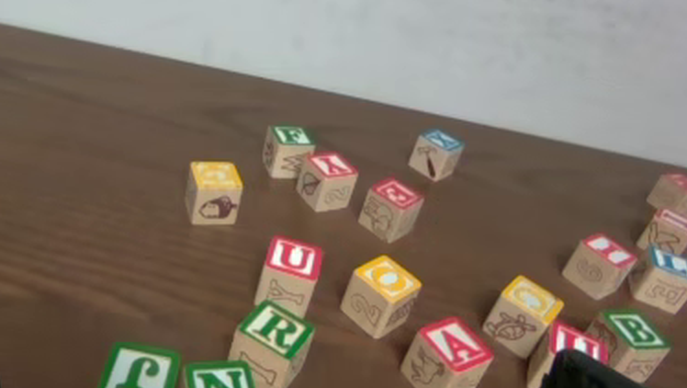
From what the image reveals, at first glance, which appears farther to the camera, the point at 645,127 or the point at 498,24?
the point at 645,127

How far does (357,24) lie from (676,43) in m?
0.32

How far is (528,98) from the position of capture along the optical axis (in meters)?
0.65

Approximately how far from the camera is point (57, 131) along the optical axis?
42.7 cm

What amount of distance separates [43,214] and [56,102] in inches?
5.91

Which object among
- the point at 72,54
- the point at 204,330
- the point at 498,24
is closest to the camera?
the point at 204,330

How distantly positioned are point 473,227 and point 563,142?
252mm

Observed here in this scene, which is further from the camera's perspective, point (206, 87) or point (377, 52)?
point (377, 52)

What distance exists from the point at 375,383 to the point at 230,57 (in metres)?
0.39

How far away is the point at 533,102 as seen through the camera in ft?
2.13

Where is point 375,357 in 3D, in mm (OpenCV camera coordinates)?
(16, 89, 335)

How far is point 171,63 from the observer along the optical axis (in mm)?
582

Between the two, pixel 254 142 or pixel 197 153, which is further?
pixel 254 142

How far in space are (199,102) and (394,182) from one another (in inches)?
8.03

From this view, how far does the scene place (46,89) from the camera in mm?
475

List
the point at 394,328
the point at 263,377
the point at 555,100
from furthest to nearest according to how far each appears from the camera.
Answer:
the point at 555,100 → the point at 394,328 → the point at 263,377

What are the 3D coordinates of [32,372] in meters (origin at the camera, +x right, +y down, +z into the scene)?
(-0.144, 0.083, 0.262)

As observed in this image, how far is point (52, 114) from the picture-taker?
0.45 metres

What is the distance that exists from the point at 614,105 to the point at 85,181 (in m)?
0.54

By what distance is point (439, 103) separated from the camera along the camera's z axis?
64.3 cm

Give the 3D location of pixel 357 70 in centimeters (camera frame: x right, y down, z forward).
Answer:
(1.3, -12.6, 61.5)

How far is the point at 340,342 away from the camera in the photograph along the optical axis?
0.34 m

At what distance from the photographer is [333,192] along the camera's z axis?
1.413 feet
